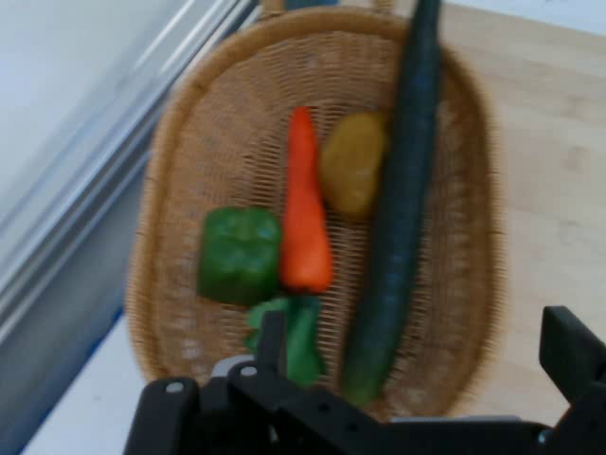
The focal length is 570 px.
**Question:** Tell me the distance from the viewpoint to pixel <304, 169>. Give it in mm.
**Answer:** 471 millimetres.

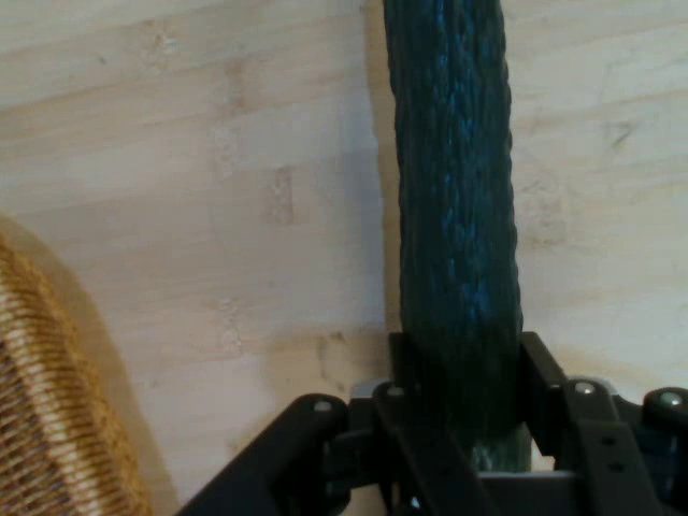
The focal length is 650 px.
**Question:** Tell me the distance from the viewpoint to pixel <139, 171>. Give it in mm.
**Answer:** 265 millimetres.

